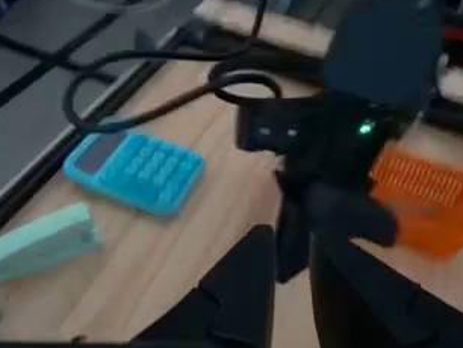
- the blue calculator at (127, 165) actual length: 15.8 centimeters
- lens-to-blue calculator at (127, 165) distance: 61.7 centimeters
